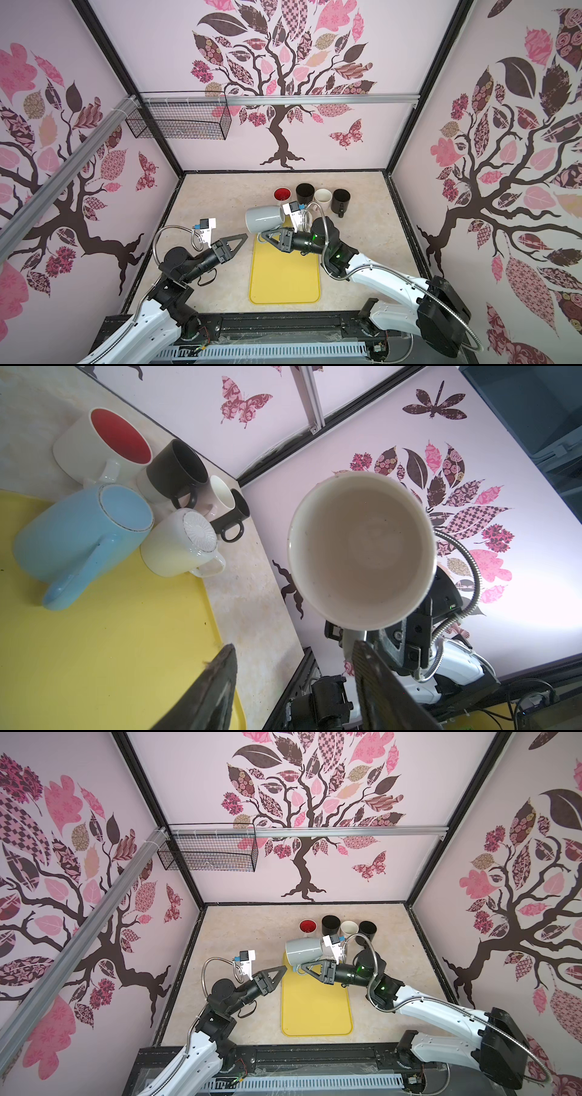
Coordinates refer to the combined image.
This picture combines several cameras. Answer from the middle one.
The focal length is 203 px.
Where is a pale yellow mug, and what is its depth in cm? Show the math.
Pixel: (176, 551)
Opposite edges: (169, 515), (187, 571)
Span in the image = sqrt((187 - 169)^2 + (571 - 515)^2) = 59 px
Physical span: about 8.9 cm
Distance from the camera = focal length * physical span / span in the image = 203 * 8.9 / 59 = 30.6 cm
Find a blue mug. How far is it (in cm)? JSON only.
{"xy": [72, 536], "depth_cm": 19.6}
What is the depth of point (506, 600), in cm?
64.2
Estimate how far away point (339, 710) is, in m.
0.407
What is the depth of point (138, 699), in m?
0.240
